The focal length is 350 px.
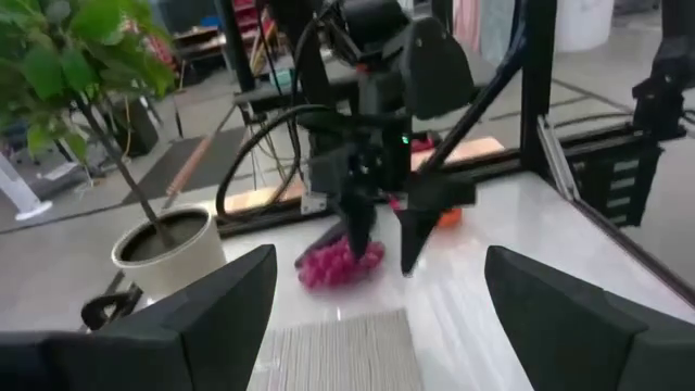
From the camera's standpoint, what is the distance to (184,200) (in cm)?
265.6

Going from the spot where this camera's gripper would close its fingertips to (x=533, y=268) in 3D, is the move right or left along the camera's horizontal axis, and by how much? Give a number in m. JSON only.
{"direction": "right", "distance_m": 0.035}

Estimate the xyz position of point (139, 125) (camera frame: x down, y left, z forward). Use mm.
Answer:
(-782, 2251, 3720)

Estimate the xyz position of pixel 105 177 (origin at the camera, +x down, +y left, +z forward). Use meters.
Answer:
(-0.211, 2.440, 3.473)

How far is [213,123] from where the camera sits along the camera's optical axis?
4.078 metres

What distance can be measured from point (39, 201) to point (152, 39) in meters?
3.768

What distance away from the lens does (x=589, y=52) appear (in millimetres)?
3491

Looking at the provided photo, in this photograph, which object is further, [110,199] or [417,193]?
[110,199]

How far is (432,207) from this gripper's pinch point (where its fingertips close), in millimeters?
200

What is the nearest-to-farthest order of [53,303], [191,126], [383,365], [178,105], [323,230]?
[383,365] < [323,230] < [53,303] < [191,126] < [178,105]

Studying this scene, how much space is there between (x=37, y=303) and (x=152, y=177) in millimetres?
1409

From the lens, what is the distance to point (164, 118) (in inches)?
183.16

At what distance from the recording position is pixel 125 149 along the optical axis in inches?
144.85

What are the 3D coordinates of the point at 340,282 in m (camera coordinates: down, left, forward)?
(0.119, 0.015, 0.497)

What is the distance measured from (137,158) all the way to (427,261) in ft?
13.276

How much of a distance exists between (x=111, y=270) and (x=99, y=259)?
226 mm

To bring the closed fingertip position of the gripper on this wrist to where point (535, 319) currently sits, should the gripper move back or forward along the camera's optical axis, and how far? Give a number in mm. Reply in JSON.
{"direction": "back", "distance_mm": 27}

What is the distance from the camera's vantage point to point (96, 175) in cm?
347.7

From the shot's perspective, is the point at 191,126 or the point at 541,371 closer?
the point at 541,371

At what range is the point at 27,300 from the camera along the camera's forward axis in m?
2.046

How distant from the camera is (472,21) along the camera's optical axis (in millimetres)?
3625

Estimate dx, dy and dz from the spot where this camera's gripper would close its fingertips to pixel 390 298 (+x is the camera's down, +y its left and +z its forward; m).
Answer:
(0.112, -0.042, 0.355)

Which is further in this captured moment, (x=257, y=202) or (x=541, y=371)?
(x=257, y=202)

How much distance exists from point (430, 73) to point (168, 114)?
5297 millimetres

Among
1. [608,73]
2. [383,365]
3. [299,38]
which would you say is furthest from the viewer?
[608,73]

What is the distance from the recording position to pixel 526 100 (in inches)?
22.87

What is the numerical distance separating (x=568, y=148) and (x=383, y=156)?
0.495m
